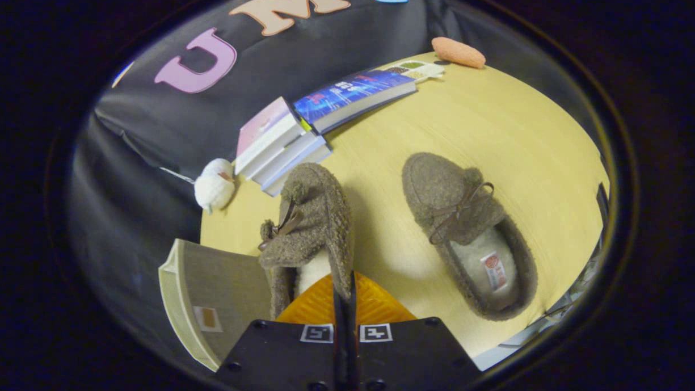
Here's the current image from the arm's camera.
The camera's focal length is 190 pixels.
> Where in the image do you see the tape measure, and how far from the camera (in centimetres)?
no tape measure visible
> What distance separates the beige storage box from the camera? Use centimetres.
around 15.0 cm
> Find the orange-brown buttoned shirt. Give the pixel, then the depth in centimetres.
not in this picture
